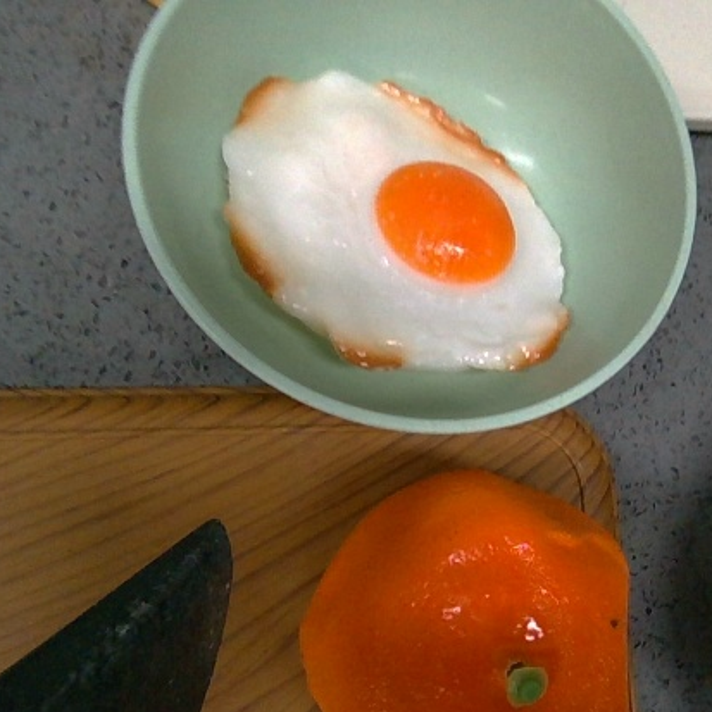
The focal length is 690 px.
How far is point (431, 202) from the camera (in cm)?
18.8
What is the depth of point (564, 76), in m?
0.192
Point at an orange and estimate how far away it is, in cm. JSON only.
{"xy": [478, 649], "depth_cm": 12.5}
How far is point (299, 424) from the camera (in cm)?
18.3
